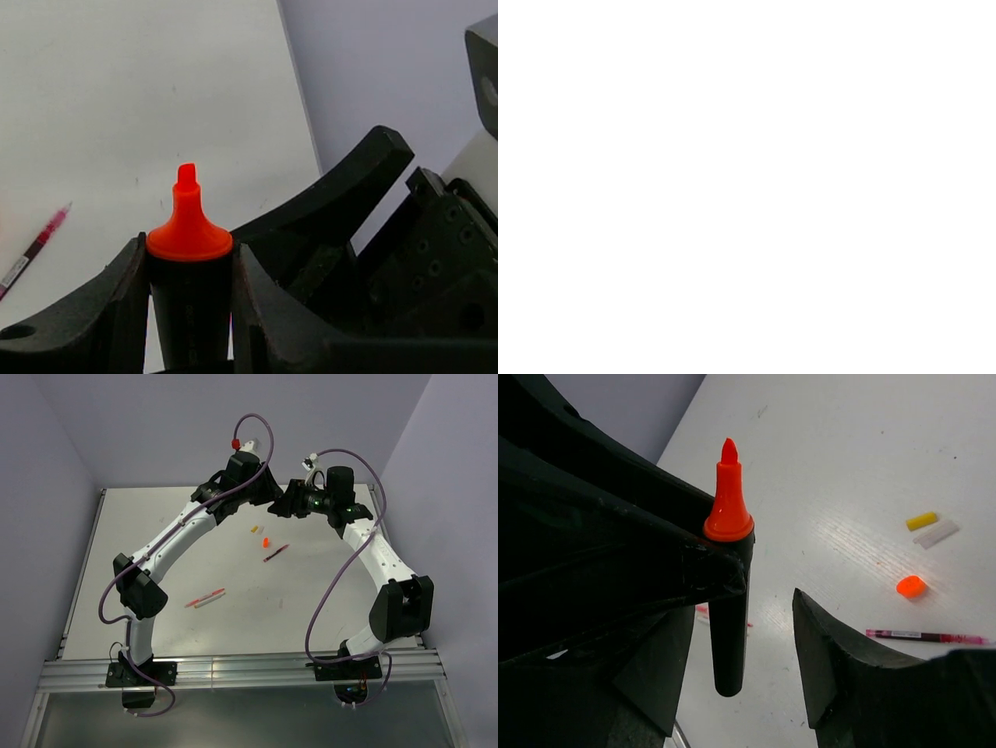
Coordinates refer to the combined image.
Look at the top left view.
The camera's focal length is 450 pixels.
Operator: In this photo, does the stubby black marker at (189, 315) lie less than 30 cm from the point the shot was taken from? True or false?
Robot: True.
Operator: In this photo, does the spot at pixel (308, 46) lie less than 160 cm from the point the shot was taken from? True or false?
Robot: True.
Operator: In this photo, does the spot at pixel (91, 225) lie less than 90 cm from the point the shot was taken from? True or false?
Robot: True.
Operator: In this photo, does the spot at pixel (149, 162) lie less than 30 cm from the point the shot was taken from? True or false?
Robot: False.
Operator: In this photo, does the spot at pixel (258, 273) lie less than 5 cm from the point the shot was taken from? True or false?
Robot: False.
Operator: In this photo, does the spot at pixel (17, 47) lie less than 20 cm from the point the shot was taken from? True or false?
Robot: False.
